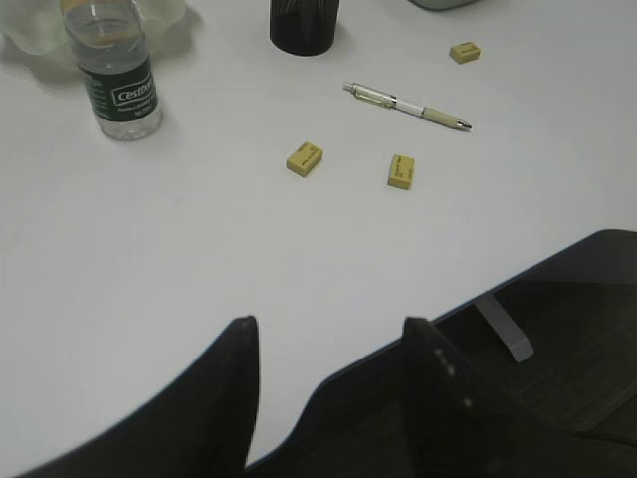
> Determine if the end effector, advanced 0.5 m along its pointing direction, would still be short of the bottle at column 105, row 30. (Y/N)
N
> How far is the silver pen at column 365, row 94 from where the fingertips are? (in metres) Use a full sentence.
The straight-line distance between the gripper tips and the silver pen at column 365, row 94 is 0.450 m.
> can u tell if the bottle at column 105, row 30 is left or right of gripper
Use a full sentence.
Relative to the gripper, the bottle at column 105, row 30 is on the left.
